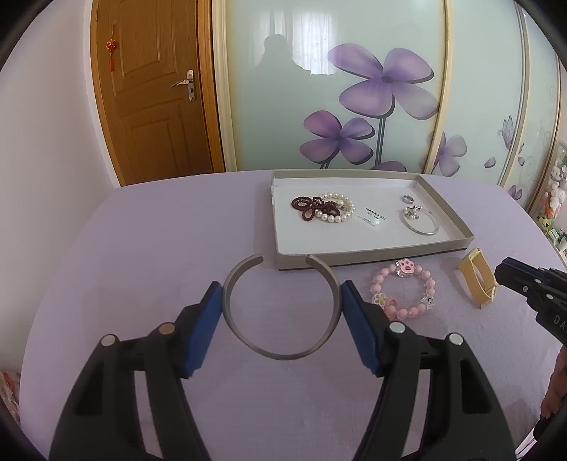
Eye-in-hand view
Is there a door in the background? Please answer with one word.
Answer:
Yes
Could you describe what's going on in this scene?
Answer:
A pale purple table holds a white tray with jewelry in it, and a pink beaded bracelet and a gold-coloured item lie beside the tray. Dark gripper arms with blue-grey parts and a thin ring between them reach in from the bottom, and another dark device shows at the right edge. Behind the table are a brown door and pale green panels decorated with purple flowers.
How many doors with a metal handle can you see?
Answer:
There is one door with a metal handle.
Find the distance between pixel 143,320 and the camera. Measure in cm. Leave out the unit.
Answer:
20.2
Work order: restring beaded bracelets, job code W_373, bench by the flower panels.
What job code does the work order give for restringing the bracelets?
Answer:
Job code W_373
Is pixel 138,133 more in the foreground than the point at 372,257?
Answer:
No.
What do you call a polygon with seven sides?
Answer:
A polygon with seven sides is called a heptagon.
